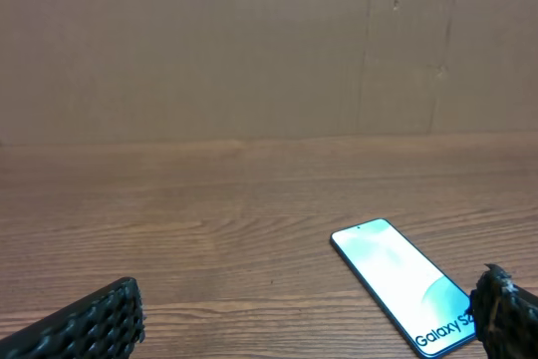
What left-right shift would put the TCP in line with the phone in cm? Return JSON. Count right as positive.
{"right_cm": 10.9}
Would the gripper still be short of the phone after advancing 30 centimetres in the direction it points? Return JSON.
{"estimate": false}
